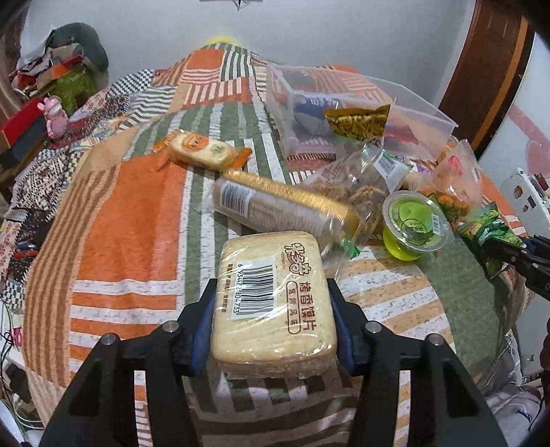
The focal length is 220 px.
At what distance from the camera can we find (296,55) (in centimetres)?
130.1

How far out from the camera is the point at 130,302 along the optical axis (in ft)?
0.45

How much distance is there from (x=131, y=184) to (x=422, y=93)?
2502 mm

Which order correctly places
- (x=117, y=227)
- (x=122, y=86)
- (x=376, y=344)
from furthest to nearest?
(x=122, y=86), (x=117, y=227), (x=376, y=344)

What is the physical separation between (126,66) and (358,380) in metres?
1.92

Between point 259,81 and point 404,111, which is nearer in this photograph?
point 404,111

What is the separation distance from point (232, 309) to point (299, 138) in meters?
0.19

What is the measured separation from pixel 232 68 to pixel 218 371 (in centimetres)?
74.4

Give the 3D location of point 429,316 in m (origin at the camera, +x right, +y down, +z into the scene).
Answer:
(0.110, 0.065, 0.121)

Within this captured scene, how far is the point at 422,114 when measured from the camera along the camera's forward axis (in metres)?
0.21

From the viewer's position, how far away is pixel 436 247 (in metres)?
0.13

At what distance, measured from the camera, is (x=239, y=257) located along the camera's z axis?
11.1 centimetres

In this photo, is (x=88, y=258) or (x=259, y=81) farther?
(x=259, y=81)

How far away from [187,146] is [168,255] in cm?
12.4

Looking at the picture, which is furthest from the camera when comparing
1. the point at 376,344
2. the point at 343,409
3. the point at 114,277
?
the point at 114,277

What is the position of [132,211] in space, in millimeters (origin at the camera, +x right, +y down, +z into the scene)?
(-148, -13, 197)

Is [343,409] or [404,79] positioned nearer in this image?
[343,409]

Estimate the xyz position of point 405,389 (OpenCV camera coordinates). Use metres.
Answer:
(0.085, 0.107, 0.095)

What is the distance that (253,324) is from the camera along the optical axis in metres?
0.08

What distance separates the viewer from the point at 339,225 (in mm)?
136

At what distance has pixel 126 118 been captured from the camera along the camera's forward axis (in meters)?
0.38

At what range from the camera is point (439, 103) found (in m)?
1.58

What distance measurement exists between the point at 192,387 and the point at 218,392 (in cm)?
1.7
